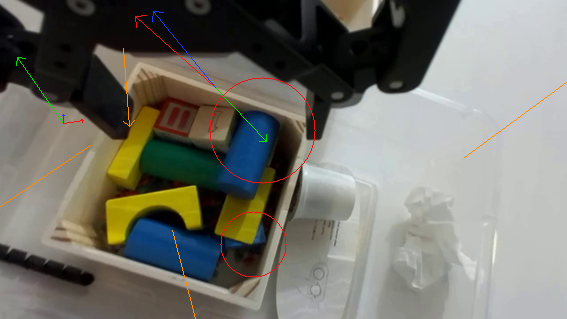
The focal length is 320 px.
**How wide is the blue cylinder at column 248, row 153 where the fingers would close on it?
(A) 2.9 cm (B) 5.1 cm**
(A) 2.9 cm

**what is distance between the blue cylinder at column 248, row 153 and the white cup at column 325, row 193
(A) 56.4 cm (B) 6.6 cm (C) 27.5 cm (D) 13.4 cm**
(B) 6.6 cm

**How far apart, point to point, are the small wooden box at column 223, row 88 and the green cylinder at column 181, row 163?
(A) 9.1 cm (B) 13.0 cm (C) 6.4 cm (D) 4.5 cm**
(C) 6.4 cm

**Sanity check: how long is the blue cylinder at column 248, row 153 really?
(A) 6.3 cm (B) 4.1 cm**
(A) 6.3 cm

